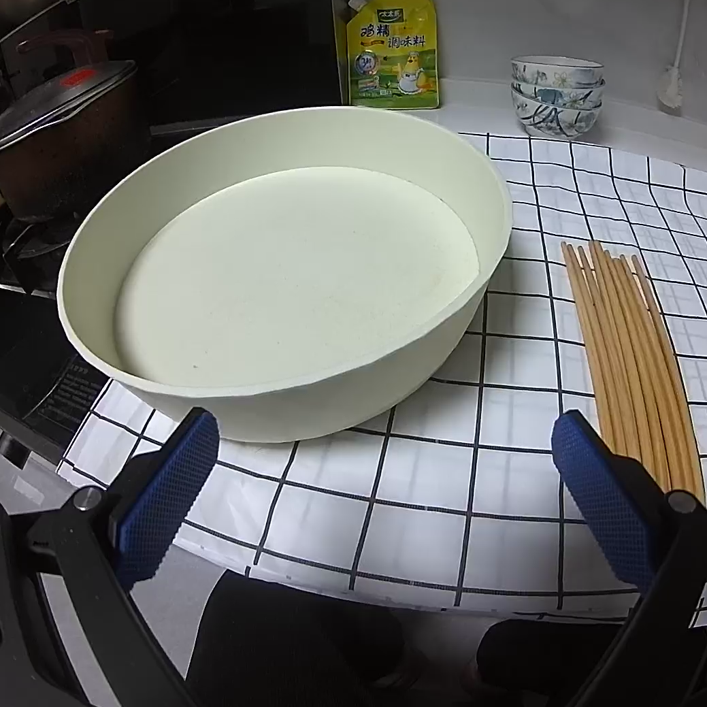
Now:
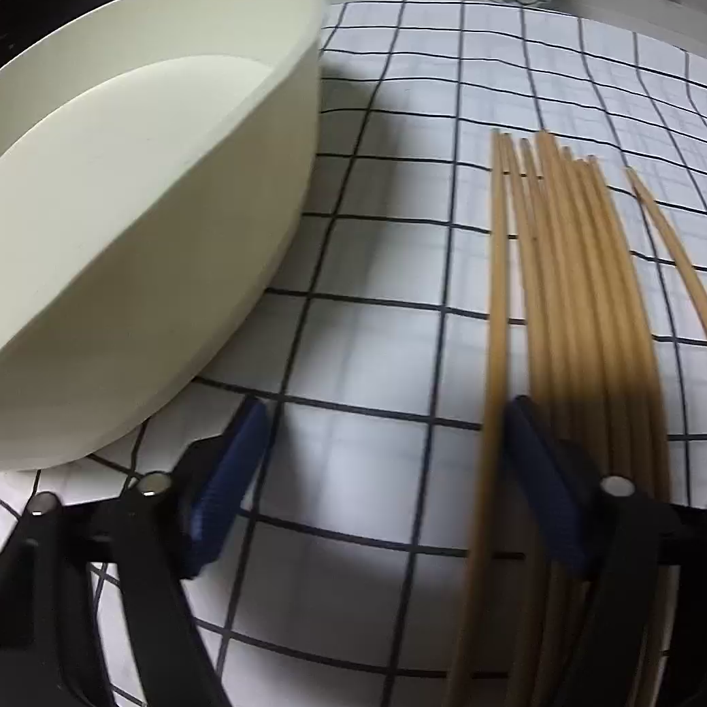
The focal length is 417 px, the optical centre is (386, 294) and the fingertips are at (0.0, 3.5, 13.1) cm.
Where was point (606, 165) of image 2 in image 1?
[631, 260]
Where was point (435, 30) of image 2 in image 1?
[514, 161]
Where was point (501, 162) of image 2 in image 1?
[569, 261]
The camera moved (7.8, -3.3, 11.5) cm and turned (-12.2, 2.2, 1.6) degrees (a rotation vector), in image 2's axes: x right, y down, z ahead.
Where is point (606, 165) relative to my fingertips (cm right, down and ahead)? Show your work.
In image 1: (631, 260)
Lens distortion: too large to triangulate
Depth ≈ 18.8 cm
Right of the camera ≈ 11.5 cm
Down from the camera ≈ -6.8 cm
Offset = (right, down, depth) − fingertips = (11.5, -6.8, 18.8) − (0.0, 3.5, 13.1) = (11.5, -10.3, 5.7) cm
If I closed now, would that point be between the fingertips? no
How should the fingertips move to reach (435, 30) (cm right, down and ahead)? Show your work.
In image 1: (514, 161)
Lens distortion: too large to triangulate
Depth ≈ 26.4 cm
Right of the camera ≈ 3.7 cm
Down from the camera ≈ -19.7 cm
Offset = (right, down, depth) − fingertips = (3.7, -19.7, 26.4) − (0.0, 3.5, 13.1) = (3.7, -23.2, 13.3) cm
If I closed now, would that point be between the fingertips? no
